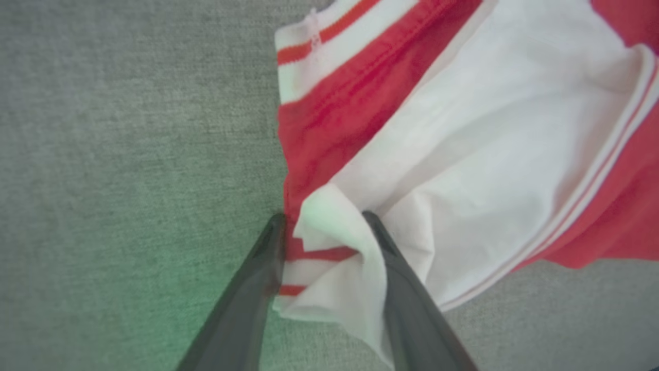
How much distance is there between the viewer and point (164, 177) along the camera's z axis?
0.271 feet

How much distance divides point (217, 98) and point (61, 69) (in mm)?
47

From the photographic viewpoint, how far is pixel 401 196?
95 mm

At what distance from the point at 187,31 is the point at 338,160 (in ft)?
0.21

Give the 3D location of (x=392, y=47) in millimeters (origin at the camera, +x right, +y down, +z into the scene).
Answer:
(21, -51, 84)

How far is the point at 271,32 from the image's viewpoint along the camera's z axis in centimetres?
8.1

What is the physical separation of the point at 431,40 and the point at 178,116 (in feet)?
0.29

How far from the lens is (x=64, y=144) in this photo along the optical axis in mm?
75

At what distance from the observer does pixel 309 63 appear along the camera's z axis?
0.266 feet

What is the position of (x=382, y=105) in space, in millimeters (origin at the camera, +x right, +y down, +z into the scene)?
(19, -32, 87)

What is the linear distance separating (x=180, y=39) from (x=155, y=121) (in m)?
0.03

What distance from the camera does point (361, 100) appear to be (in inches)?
3.40

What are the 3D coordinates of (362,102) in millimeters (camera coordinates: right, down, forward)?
(11, -32, 86)

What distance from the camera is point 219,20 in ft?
0.25

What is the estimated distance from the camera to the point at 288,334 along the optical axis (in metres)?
0.11

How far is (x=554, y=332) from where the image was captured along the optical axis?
140 mm

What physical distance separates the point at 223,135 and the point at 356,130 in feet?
0.15

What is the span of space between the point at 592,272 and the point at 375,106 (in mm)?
162
